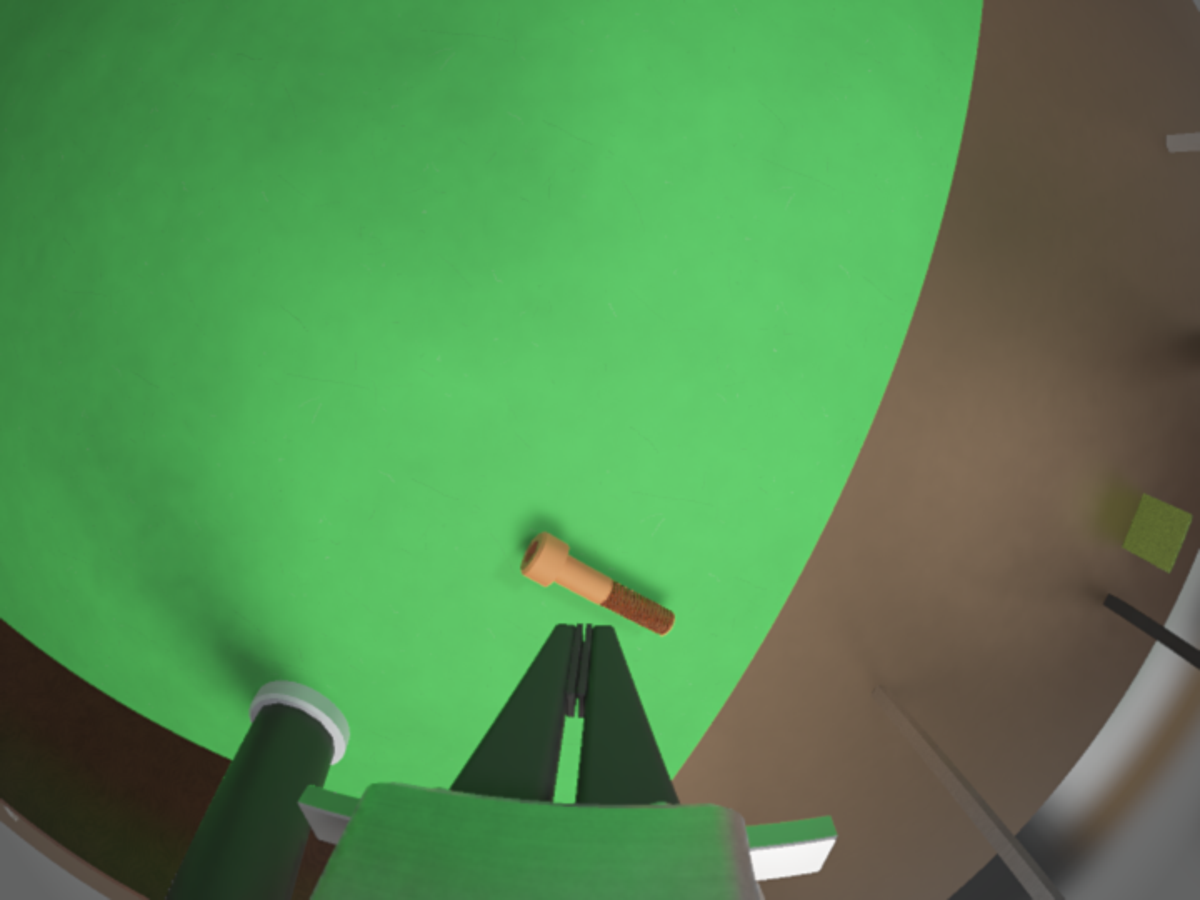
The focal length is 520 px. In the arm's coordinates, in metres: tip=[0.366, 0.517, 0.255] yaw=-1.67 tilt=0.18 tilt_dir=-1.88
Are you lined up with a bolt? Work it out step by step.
Bolt: at (590, 584)
Going straight down, the gripper lands at: (553, 459)
Offset right in the image ≈ 0.020 m
Offset up in the image ≈ -0.076 m
Image right, in the arm's axes = (cos(yaw), sin(yaw)) = (cos(-1.67), sin(-1.67)) = (-0.099, -0.995)
Image up, in the arm's axes = (-sin(yaw), cos(yaw)) = (0.995, -0.099)
Move = offset right * image right + offset up * image up = 0.020 * (-0.099, -0.995) + (-0.076) * (0.995, -0.099) = (-0.078, -0.012) m
Target = tip + move = (0.366, 0.517) + (-0.078, -0.012) = (0.288, 0.505) m
Length of the move = sqrt((-0.078)^2 + (-0.012)^2) = 0.079 m
Lined up (within 0.02 m)? 0.079 >= 0.02, so no
